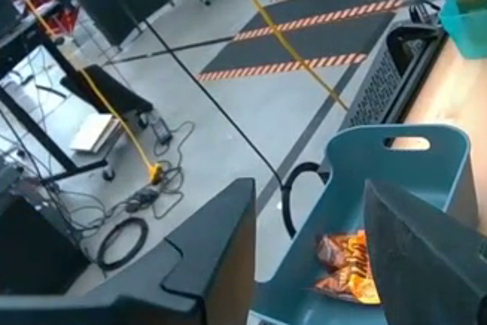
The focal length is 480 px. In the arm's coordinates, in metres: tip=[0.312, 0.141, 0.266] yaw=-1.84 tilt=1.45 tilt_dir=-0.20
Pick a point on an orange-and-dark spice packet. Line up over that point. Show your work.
Orange-and-dark spice packet: at (346, 285)
Going straight down, the gripper lands: below the image
Error right in the image ≈ -0.070 m
Error up in the image ≈ 0.204 m
Image right, in the arm's axes = (cos(yaw), sin(yaw)) = (cos(-1.84), sin(-1.84)) = (-0.266, -0.964)
Image up, in the arm's axes = (-sin(yaw), cos(yaw)) = (0.964, -0.266)
Move = error right * image right + error up * image up = -0.070 * (-0.266, -0.964) + 0.204 * (0.964, -0.266) = (0.215, 0.013) m
Target = tip + move = (0.312, 0.141) + (0.215, 0.013) = (0.527, 0.154) m
Distance to move = sqrt(0.215^2 + 0.013^2) = 0.215 m
Lined up to begin with (within 0.02 m)? 0.215 >= 0.02, so no
